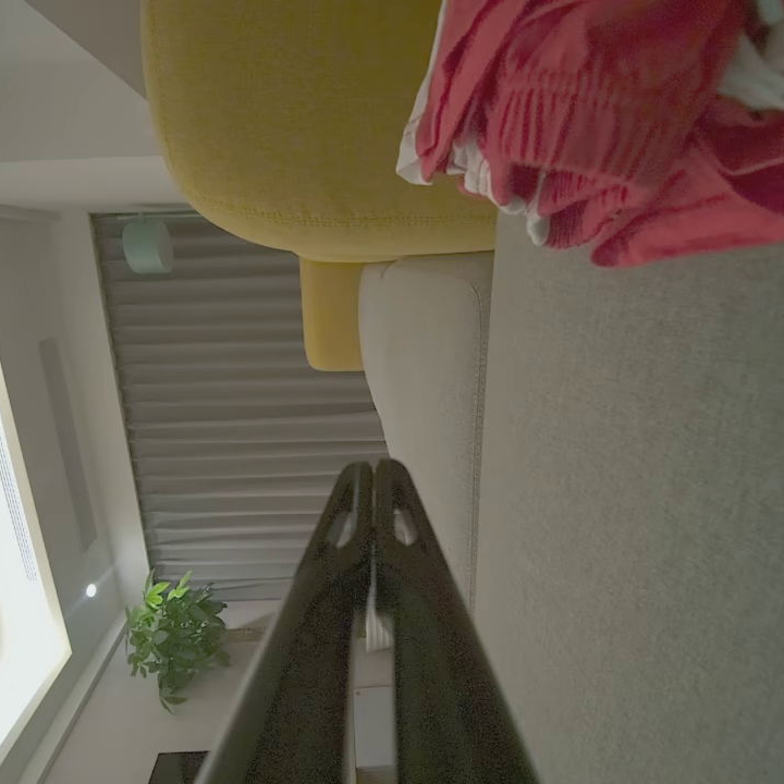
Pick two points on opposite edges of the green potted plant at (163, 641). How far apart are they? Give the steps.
Physical span ≈ 74.4 cm
Endpoints: (131, 671), (213, 598)
Span in pixels = sqrt((213 - 131)^2 + (671 - 598)^2) = 110 px
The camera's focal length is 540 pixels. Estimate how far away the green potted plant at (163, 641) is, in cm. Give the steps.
Depth = focal length * physical span / span in pixels = 540 * 74.4 / 110 = 365.2 cm
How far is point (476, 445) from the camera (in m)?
0.645
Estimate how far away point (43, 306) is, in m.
3.496
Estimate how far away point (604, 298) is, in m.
0.220
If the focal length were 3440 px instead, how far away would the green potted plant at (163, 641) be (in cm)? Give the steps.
Depth = focal length * physical span / span in pixels = 3440 * 74.4 / 110 = 2326.7 cm
